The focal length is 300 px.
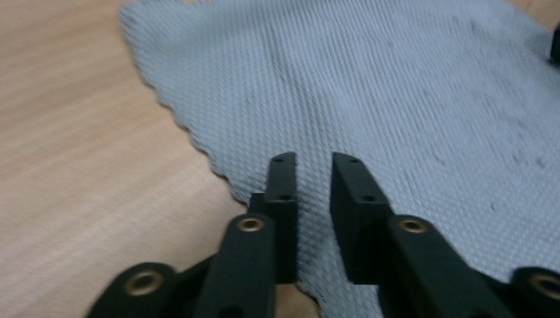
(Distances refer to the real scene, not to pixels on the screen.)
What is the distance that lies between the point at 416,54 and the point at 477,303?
157 mm

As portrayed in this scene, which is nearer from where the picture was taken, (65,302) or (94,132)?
(65,302)

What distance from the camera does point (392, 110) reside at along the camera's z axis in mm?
148

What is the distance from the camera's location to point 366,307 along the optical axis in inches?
3.43

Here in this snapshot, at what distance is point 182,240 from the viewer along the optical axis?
4.15 inches

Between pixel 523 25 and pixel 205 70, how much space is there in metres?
0.21

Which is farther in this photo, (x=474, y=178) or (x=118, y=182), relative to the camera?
(x=474, y=178)

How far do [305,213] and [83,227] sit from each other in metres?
0.08

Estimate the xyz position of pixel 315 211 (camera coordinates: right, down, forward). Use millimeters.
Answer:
(12, 18, 101)

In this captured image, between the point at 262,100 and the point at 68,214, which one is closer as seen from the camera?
the point at 68,214

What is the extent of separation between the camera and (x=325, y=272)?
0.297 feet

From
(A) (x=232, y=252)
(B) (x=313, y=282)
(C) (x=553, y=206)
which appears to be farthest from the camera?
(C) (x=553, y=206)

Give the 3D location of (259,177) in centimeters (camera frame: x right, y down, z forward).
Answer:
(-0.8, 0.7, 11.7)

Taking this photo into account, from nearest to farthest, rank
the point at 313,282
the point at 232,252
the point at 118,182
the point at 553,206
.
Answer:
the point at 232,252 < the point at 313,282 < the point at 118,182 < the point at 553,206

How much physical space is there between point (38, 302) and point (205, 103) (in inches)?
3.54

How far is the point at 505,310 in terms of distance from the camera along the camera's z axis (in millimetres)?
44

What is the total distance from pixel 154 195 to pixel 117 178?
15mm

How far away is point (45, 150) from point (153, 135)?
1.51 inches

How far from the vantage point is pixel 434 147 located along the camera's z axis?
14.0 cm

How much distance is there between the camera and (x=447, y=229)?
4.11 inches

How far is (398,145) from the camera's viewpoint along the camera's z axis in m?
0.14

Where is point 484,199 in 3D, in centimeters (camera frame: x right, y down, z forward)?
(8.7, 1.7, 12.6)

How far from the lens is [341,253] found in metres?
0.08
